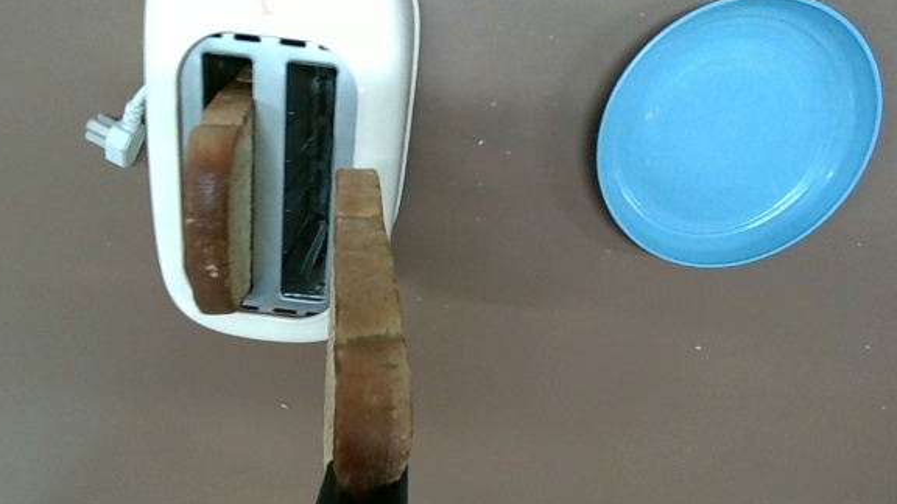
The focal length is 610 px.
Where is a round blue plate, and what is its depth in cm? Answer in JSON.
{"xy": [738, 128], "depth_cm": 44.4}
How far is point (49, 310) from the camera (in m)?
0.536
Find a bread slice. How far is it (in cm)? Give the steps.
Position in the image: (369, 403)
Edges: (332, 332), (402, 332)
Size in the image = 402 − 332 = 70 px
Physical size ≈ 1.7 cm
Distance from the camera = focal length × physical size ÷ size in the image = 610 × 1.7 ÷ 70 = 14.8 cm
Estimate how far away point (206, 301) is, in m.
0.289
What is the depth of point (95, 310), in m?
0.535
